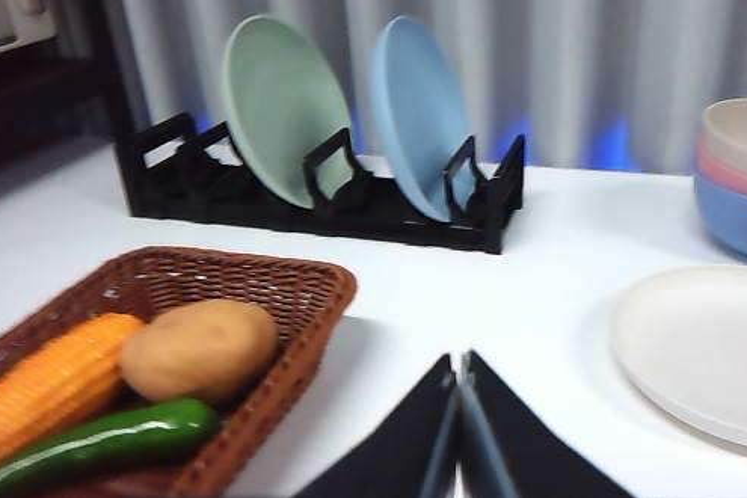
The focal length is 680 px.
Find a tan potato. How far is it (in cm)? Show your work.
Location: (198, 350)
Edges: (199, 302), (199, 399)
Size in the image = 399 - 302 = 97 px
Actual size ≈ 5.8 cm
Depth = focal length * actual size / size in the image = 680 * 5.8 / 97 = 40.7 cm
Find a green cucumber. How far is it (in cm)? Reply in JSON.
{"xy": [95, 450], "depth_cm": 36.5}
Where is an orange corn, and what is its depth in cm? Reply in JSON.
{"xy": [50, 385], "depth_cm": 38.5}
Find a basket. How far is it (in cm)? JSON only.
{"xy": [252, 282], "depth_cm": 49.4}
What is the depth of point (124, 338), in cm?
42.2
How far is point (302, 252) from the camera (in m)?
0.643
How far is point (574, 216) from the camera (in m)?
0.703
